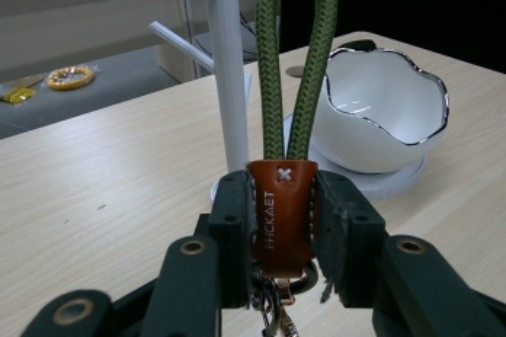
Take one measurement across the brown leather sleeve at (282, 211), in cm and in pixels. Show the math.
Actual size ≈ 3.5 cm
Edges: (282, 160), (282, 278)
Size in the image = 278 - 160 = 118 px
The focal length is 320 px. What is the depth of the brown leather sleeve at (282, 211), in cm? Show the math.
Depth = focal length · actual size / size in the image = 320 · 3.5 / 118 = 9.5 cm
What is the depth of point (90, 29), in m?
1.269
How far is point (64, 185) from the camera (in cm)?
33.4
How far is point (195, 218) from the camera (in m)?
0.298
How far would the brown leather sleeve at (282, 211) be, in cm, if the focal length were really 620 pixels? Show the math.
Depth = focal length · actual size / size in the image = 620 · 3.5 / 118 = 18.4 cm
